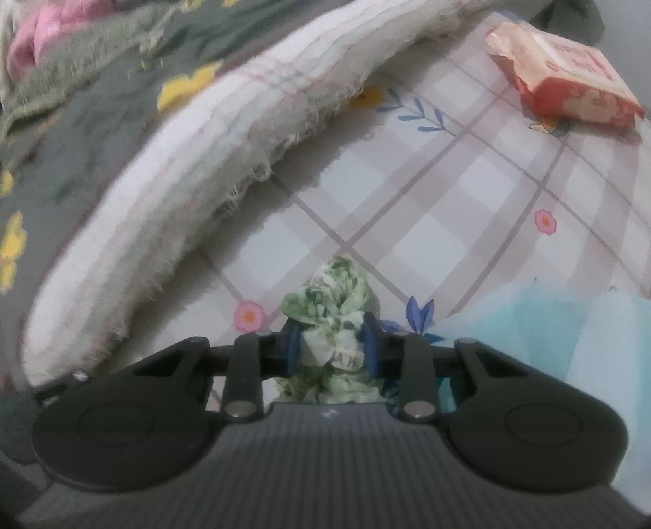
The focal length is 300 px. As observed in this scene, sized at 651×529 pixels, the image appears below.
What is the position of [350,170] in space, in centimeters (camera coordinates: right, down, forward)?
(1.5, -6.0, 22.2)

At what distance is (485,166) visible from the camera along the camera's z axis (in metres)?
0.21

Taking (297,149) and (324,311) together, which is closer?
(324,311)

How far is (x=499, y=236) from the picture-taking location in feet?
0.63

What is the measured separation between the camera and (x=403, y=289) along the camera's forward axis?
0.19 m

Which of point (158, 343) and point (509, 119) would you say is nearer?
point (158, 343)

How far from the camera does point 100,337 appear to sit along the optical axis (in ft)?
0.47

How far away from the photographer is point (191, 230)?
0.17 m

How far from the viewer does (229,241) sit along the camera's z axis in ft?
0.69

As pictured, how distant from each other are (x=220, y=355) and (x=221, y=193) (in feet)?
0.38

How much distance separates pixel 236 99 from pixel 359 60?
3.75 inches

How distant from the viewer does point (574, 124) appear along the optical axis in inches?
8.71

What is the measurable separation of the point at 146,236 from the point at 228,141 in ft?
0.24

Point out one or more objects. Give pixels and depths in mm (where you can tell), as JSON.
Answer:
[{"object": "pink packet", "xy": [566, 73]}, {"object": "green-and-white scrunchie", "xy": [332, 322], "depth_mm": 125}]

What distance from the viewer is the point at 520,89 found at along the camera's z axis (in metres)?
0.23

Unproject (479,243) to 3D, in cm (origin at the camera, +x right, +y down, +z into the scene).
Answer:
(10.3, -0.5, 19.1)

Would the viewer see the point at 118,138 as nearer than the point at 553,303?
No

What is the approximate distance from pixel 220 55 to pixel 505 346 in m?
0.37
